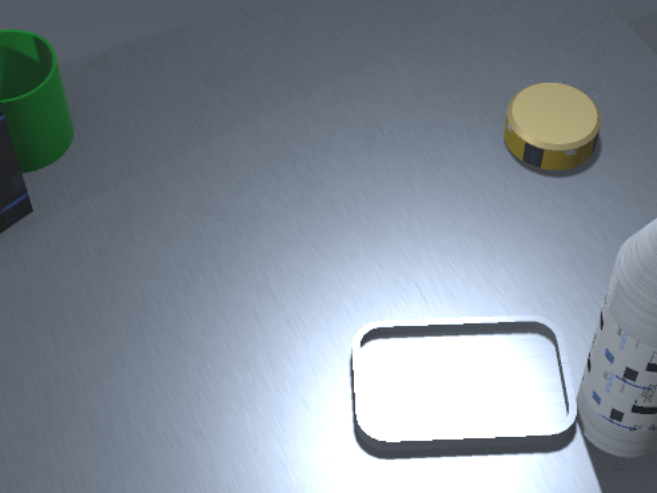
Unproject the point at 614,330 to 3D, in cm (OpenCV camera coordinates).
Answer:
(19.5, 5.7, 83.8)

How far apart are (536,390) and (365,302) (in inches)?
6.26

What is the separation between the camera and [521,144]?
1.104 meters

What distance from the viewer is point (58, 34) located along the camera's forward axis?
7.413 ft

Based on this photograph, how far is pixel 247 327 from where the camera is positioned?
1.013 m

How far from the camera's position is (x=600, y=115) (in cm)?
111.4

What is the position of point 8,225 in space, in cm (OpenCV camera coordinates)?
(-27.6, -1.9, 107.6)

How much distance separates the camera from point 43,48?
3.615 feet

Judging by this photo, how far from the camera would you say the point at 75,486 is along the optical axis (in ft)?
3.045

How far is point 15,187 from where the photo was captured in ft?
3.459

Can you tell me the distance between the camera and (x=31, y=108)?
3.492ft

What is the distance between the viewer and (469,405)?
0.964 m

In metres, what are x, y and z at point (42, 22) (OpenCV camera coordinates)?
(-0.526, -0.412, 2.279)
